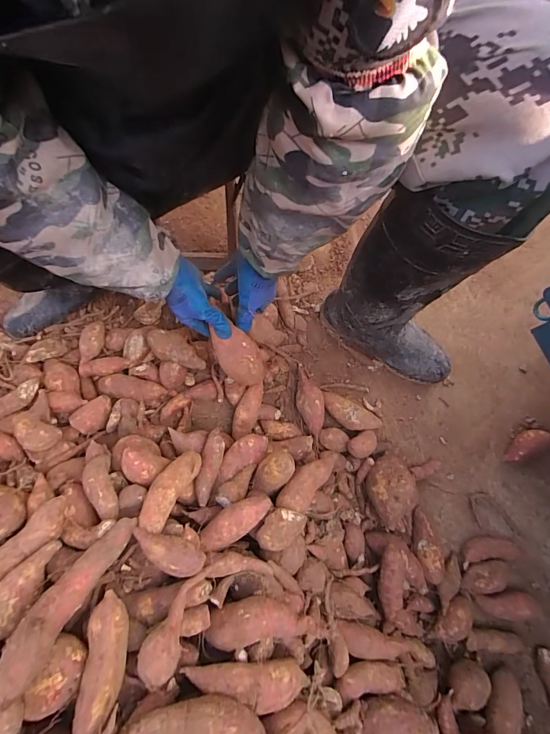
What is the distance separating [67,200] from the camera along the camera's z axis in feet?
1.182

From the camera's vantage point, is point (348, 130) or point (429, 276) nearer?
point (348, 130)

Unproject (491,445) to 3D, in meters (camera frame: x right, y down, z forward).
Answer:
(0.401, 0.145, 0.705)

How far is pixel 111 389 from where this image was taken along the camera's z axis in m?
0.630

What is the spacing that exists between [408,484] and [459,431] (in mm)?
184

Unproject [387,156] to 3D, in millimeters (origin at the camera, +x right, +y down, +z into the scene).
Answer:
(93, -173, 312)

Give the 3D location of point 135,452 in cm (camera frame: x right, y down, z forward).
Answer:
(-18.3, 11.3, 50.1)

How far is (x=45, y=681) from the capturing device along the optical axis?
356 mm

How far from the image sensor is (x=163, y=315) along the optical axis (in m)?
0.721

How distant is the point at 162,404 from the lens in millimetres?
677

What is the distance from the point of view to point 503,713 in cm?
55.1

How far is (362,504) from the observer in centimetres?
65.8

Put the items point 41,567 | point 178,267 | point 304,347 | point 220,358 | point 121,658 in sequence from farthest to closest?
point 304,347 > point 220,358 > point 178,267 > point 41,567 > point 121,658

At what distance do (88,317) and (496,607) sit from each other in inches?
33.35

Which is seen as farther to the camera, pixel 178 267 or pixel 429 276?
pixel 178 267

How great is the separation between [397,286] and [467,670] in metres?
0.574

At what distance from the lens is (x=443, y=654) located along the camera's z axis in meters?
0.614

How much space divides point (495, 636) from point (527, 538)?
16.8cm

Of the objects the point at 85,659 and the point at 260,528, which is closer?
the point at 85,659

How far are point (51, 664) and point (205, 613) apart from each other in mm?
149

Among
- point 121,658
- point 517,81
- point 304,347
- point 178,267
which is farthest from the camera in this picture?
point 304,347

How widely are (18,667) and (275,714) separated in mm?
243

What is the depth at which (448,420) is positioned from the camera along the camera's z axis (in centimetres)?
70.5
